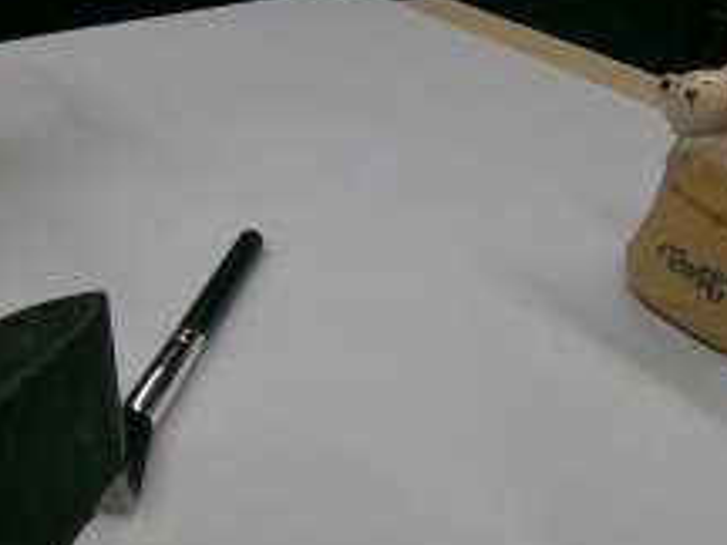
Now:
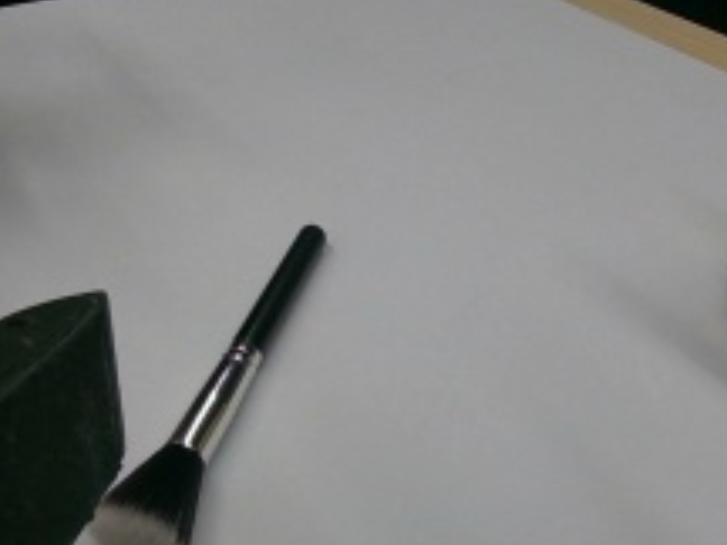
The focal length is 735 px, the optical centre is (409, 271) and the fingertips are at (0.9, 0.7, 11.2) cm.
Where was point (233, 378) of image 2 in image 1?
[178, 356]
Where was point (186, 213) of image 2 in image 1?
[136, 225]
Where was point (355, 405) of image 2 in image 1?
[288, 378]
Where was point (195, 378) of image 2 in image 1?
[144, 356]
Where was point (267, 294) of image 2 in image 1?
[209, 288]
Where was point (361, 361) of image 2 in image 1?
[294, 342]
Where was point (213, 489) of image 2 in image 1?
[161, 448]
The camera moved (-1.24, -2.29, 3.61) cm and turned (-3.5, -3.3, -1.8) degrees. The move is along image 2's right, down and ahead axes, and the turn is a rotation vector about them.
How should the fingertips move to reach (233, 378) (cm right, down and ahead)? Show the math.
In image 1: (178, 356)
Lens distortion: small
Corrected for the turn = (178, 356) rotated by (3.5, 3.3, 1.8) degrees = (223, 303)
Shift in y = 303 − 378 = -75 px
Pixels from centre = 303 − 271 = 32 px
Depth = (focal length × move down − pixels from centre × move ahead) ÷ shift = (735 × (-2.29) − 32 × 3.61) ÷ (-75) = (-1683.15 − 115.52) ÷ (-75) = -1798.67 ÷ (-75) = 24.0 cm
Right of the camera = (x − centre x) × depth ÷ focal length = (233 − 409) × 24.0 ÷ 735 = -5.7 cm
Down from the camera = (y − centre y) × depth ÷ focal length = (378 − 271) × 24.0 ÷ 735 = 3.5 cm
From the fingertips = (right, down, depth) − fingertips = (-5.7, 3.5, 24.0) − (0.9, 0.7, 11.2) = (-6.6, 2.8, 12.8) cm
Is that point where the fingertips would close? no
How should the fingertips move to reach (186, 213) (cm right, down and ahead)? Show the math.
In image 1: (136, 225)
Lens distortion: small
Corrected for the turn = (136, 225) rotated by (3.5, 3.3, 1.8) degrees = (184, 173)
Shift in y = 173 − 213 = -40 px
Pixels from centre = 173 − 271 = -98 px
Depth = (focal length × move down − pixels from centre × move ahead) ÷ shift = (735 × (-2.29) − (-98) × 3.61) ÷ (-40) = (-1683.15 − (-353.78)) ÷ (-40) = -1329.37 ÷ (-40) = 33.2 cm
Right of the camera = (x − centre x) × depth ÷ focal length = (186 − 409) × 33.2 ÷ 735 = -10.1 cm
Down from the camera = (y − centre y) × depth ÷ focal length = (213 − 271) × 33.2 ÷ 735 = -2.6 cm
From the fingertips = (right, down, depth) − fingertips = (-10.1, -2.6, 33.2) − (0.9, 0.7, 11.2) = (-11.0, -3.3, 22.0) cm
Is that point where the fingertips would close? no
